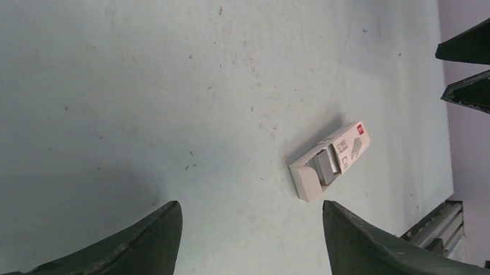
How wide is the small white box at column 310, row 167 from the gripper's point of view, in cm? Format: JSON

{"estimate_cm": 3.4}

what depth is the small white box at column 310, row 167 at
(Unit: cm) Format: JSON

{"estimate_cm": 23.6}

